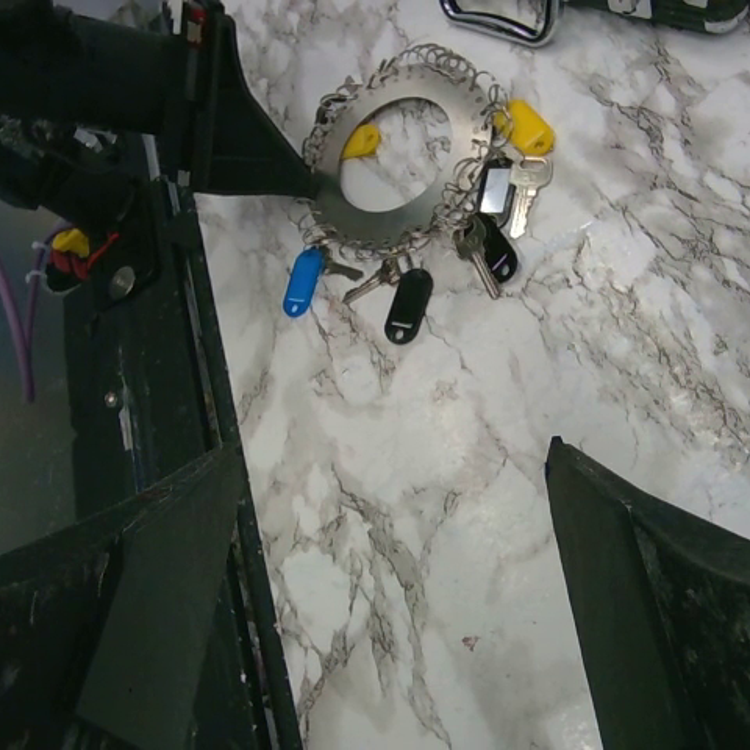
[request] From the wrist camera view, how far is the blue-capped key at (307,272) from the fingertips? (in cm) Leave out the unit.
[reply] 28.8
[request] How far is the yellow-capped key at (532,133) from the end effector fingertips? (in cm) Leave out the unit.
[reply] 28.0
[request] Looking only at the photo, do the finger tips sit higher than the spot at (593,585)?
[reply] yes
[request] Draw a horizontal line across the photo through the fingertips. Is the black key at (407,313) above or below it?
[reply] above
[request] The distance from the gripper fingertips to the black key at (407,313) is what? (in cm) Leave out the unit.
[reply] 22.5
